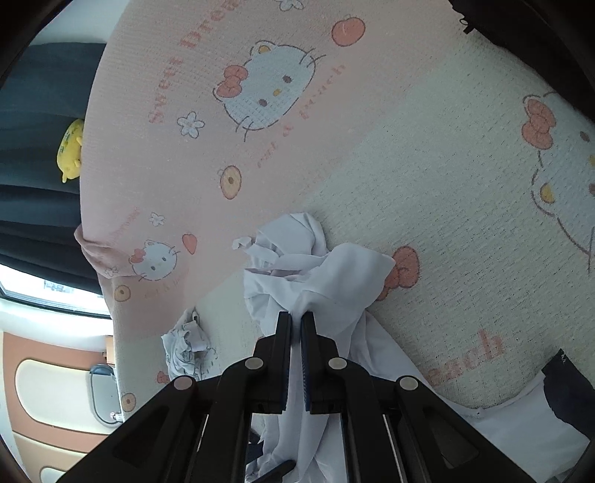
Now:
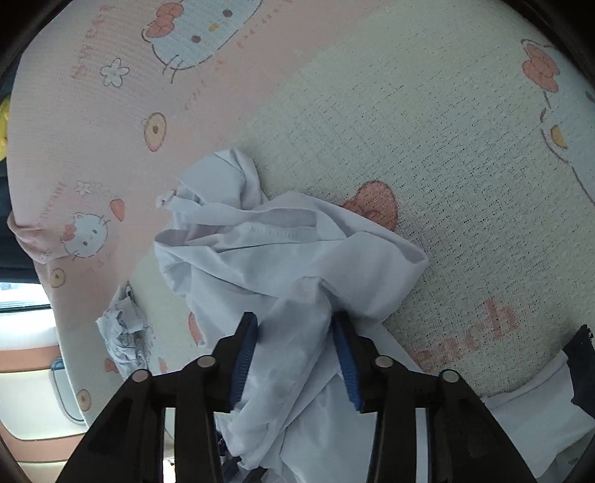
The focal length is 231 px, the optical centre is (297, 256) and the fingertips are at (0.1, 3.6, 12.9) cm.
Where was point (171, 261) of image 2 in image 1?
[254, 290]
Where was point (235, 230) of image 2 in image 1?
[308, 272]
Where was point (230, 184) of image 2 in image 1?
[304, 241]
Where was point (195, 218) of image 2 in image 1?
[277, 264]
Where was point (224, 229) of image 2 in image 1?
[300, 272]
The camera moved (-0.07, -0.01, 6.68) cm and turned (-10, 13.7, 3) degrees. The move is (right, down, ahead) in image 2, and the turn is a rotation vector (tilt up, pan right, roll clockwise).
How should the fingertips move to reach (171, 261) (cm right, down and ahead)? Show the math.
Same point in image 1: (254, 290)
Lens distortion: too large to triangulate
Estimated depth ≈ 17.2 cm
Right of the camera ≈ -10.5 cm
Down from the camera ≈ 0.5 cm
Offset = (right, down, depth) - fingertips = (-10.5, 0.5, 17.2) - (0.1, 3.6, 12.9) = (-10.6, -3.1, 4.3) cm
Between the fingers? no
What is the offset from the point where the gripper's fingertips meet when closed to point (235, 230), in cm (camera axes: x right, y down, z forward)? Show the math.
Same point in image 1: (308, 272)
Lens distortion: too large to triangulate
Estimated depth ≈ 14.8 cm
Right of the camera = (x - centre x) × depth / focal length = (235 - 297) × 14.8 / 231 = -4.0 cm
Down from the camera = (y - centre y) × depth / focal length = (230 - 256) × 14.8 / 231 = -1.7 cm
Offset = (right, down, depth) - fingertips = (-4.0, -1.7, 14.8) - (0.1, 3.6, 12.9) = (-4.1, -5.3, 1.9) cm
Between the fingers? no
